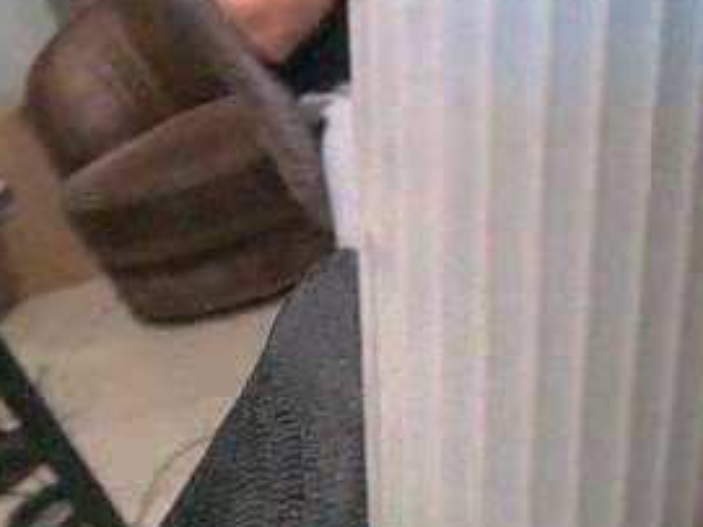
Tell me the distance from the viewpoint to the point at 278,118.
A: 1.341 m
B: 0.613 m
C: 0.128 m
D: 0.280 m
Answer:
A
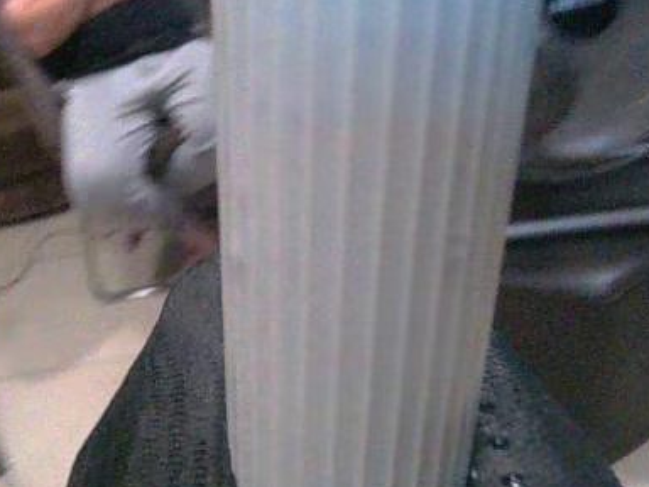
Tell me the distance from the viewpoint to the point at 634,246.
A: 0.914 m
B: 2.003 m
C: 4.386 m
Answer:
A
